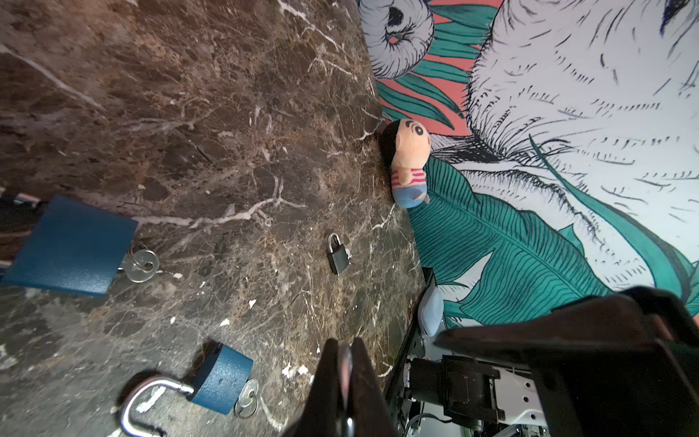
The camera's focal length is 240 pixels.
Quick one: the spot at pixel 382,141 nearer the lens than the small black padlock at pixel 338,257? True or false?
false

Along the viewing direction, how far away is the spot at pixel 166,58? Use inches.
around 7.8 in

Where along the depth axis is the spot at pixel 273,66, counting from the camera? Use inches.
around 11.8 in

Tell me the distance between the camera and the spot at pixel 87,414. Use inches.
around 5.4 in

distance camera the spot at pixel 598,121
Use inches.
around 18.0 in

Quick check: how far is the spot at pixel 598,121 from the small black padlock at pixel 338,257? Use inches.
around 21.5 in

